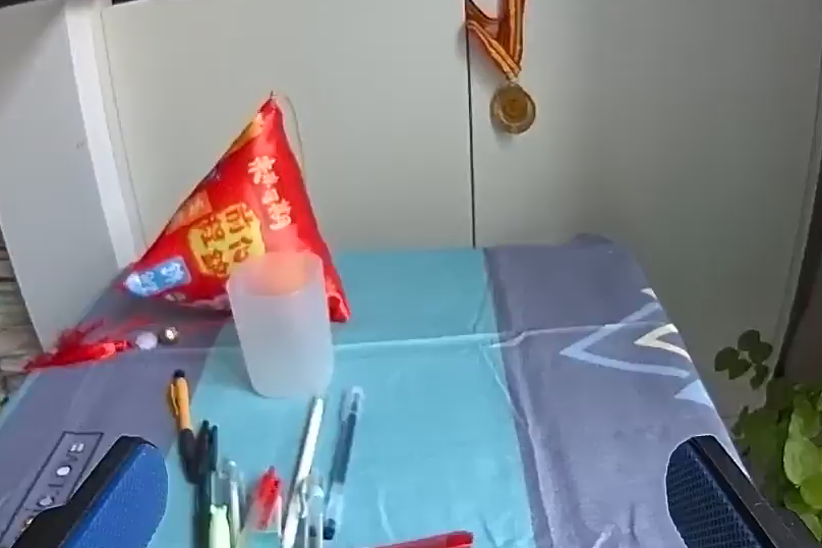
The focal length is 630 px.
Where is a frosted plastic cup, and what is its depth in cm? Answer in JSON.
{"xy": [280, 303], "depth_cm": 42.6}
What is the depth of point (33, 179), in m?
0.83
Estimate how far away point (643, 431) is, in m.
0.41
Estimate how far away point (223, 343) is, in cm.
53.9
